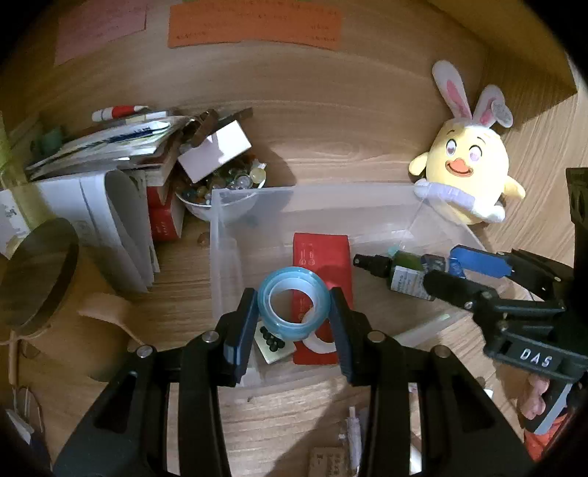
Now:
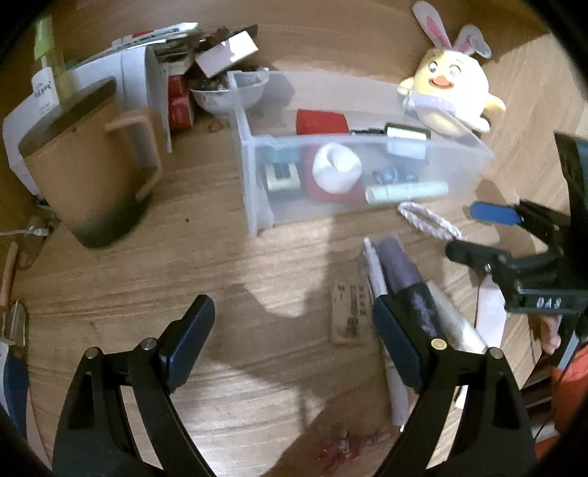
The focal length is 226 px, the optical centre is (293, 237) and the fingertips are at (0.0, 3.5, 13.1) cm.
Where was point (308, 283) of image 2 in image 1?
[292, 445]
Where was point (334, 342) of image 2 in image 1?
out of view
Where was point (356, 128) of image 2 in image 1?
[360, 253]
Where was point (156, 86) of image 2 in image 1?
[130, 210]
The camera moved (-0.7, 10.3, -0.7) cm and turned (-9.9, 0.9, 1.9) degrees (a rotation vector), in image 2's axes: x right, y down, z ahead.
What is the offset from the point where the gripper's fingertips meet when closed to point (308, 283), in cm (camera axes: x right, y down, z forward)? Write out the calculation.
Same point in image 1: (292, 445)
Lens distortion: too large to triangulate
Depth ≈ 14.4 cm
Right of the camera = (x − centre x) × depth / focal length = (308 − 293) × 14.4 / 226 = 1.0 cm
Down from the camera = (y − centre y) × depth / focal length = (283 − 237) × 14.4 / 226 = 2.9 cm
From the fingertips = (right, down, depth) − fingertips = (1.0, 2.9, 14.4) − (0.0, 3.5, 13.1) = (1.0, -0.6, 1.3) cm
Between the fingers? maybe
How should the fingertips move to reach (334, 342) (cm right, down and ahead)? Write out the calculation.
Same point in image 1: out of view, so can't triangulate
Depth ≈ 11.5 cm
Right of the camera ≈ 2.3 cm
Down from the camera ≈ 5.9 cm
From the fingertips = (right, down, depth) − fingertips = (2.3, 5.9, 11.5) − (0.0, 3.5, 13.1) = (2.3, 2.4, -1.6) cm
Between the fingers? no
